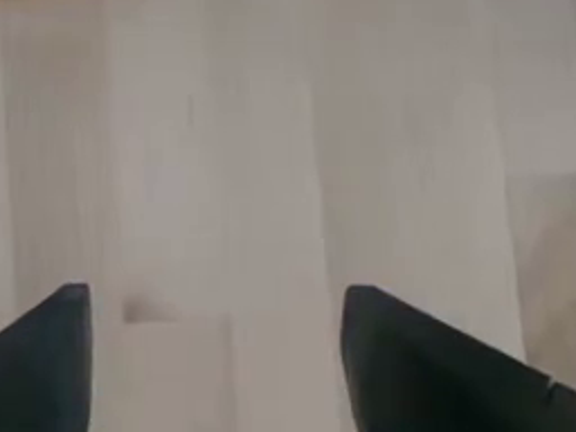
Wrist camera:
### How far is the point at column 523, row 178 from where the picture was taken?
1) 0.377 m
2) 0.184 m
1

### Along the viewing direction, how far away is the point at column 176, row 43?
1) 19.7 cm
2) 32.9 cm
2

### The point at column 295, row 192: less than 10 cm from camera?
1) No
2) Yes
1

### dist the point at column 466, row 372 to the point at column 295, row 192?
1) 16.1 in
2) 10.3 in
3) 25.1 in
2

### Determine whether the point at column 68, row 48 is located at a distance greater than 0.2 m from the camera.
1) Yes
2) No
1

